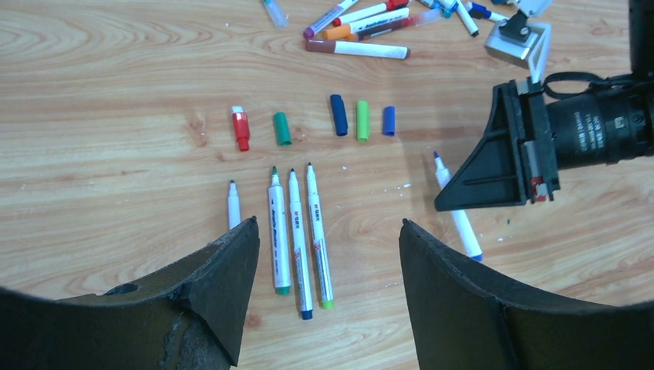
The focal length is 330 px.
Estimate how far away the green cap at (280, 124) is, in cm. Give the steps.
Real size ≈ 3.2 cm
Opposite edges: (278, 113), (285, 145)
Size in pixels = sqrt((285 - 278)^2 + (145 - 113)^2) = 33 px
Depth = focal length * real size / size in pixels = 330 * 3.2 / 33 = 32.0 cm
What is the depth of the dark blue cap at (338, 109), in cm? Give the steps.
Real size ≈ 4.2 cm
Opposite edges: (336, 95), (343, 135)
Size in pixels = sqrt((343 - 336)^2 + (135 - 95)^2) = 41 px
Depth = focal length * real size / size in pixels = 330 * 4.2 / 41 = 33.8 cm
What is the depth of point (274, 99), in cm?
32.5
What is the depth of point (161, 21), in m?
0.31
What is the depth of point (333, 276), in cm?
30.1
